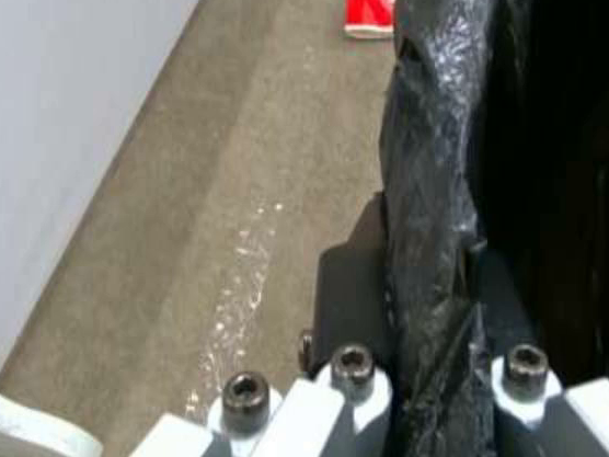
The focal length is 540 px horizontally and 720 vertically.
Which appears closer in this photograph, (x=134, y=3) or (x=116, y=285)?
(x=116, y=285)

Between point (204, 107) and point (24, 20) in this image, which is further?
point (204, 107)

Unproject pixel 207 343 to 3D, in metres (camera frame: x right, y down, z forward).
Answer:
(-0.111, 0.102, 0.646)

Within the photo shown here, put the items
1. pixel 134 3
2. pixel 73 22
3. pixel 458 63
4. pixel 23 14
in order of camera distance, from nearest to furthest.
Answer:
pixel 458 63 < pixel 23 14 < pixel 73 22 < pixel 134 3

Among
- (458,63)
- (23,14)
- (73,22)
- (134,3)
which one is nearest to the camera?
(458,63)

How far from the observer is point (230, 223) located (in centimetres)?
73.7

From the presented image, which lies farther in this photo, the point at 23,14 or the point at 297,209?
the point at 297,209

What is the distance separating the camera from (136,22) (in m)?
0.80

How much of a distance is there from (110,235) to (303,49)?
388 mm

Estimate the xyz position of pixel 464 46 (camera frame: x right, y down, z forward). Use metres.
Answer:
(0.033, -0.028, 0.108)

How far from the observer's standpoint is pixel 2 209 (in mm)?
606

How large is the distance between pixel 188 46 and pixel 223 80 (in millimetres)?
96

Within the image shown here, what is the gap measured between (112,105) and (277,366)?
14.45 inches

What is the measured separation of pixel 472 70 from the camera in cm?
10.7

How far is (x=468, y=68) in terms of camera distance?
0.11 metres

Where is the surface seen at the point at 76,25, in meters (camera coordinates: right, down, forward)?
(-0.273, -0.184, 0.683)

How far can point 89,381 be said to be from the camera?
63.2 cm

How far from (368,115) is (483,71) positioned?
0.73m

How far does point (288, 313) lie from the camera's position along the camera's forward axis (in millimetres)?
657

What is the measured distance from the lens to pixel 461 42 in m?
0.11

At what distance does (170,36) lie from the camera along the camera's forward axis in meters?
0.90

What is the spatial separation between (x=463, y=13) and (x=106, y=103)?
71.7cm

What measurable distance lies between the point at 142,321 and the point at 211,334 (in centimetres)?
8.6
